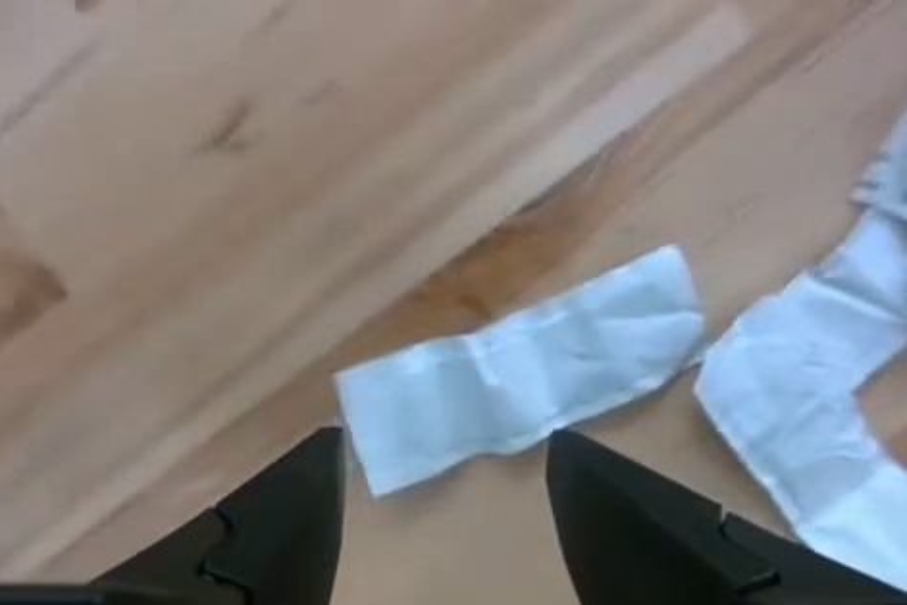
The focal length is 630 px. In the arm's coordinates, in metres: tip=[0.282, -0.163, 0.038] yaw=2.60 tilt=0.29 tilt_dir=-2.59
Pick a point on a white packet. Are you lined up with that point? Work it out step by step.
White packet: pixel (522, 367)
Where the gripper would land: (415, 425)
Gap right in the image ≈ 0.024 m
Gap up in the image ≈ 0.013 m
Image right, in the arm's axes = (cos(yaw), sin(yaw)) = (cos(2.60), sin(2.60)) = (-0.857, 0.516)
Image up, in the arm's axes = (-sin(yaw), cos(yaw)) = (-0.516, -0.857)
Move = gap right * image right + gap up * image up = 0.024 * (-0.857, 0.516) + 0.013 * (-0.516, -0.857) = (-0.027, 0.001) m
New position = tip + move = (0.282, -0.163) + (-0.027, 0.001) = (0.255, -0.162) m
Distance to move = sqrt((-0.027)^2 + 0.001^2) = 0.027 m
Lined up (within 0.02 m)? 0.027 >= 0.02, so no
